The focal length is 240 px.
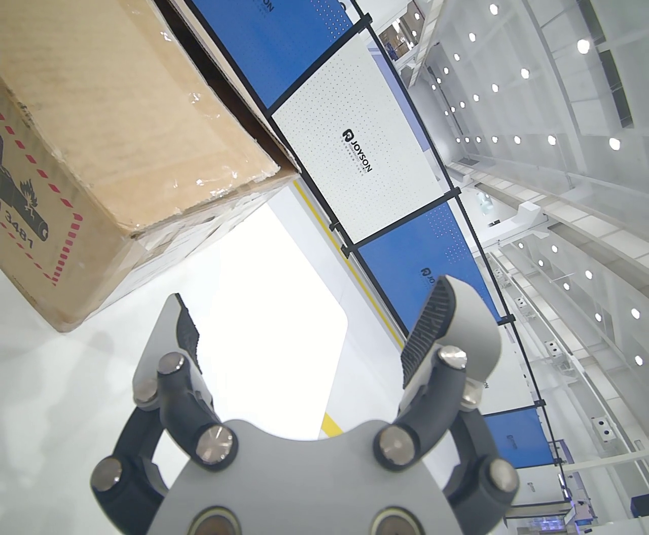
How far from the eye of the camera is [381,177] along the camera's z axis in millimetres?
2250

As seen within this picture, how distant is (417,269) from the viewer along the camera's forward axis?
2.563 meters

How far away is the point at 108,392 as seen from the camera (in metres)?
0.202

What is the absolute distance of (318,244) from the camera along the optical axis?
208.9 centimetres

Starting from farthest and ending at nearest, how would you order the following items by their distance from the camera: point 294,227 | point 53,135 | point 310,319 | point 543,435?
point 543,435, point 294,227, point 310,319, point 53,135

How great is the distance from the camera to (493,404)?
3.024 meters

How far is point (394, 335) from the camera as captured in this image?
260.5 cm

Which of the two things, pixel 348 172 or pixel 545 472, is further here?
pixel 545 472

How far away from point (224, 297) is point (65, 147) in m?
0.247

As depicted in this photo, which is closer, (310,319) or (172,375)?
(172,375)

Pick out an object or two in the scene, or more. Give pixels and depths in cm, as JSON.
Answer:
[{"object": "red dashed label", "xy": [61, 238], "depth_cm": 13.0}]

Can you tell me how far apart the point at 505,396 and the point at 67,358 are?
4.046 metres

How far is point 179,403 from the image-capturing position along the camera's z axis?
0.226ft

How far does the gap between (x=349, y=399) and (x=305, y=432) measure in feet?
4.584

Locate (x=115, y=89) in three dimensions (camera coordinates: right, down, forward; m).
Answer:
(-0.120, -0.110, 0.138)

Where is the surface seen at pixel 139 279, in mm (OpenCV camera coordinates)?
(-158, 9, 221)

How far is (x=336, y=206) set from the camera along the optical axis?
251.5 cm

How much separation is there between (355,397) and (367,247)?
4.872 feet
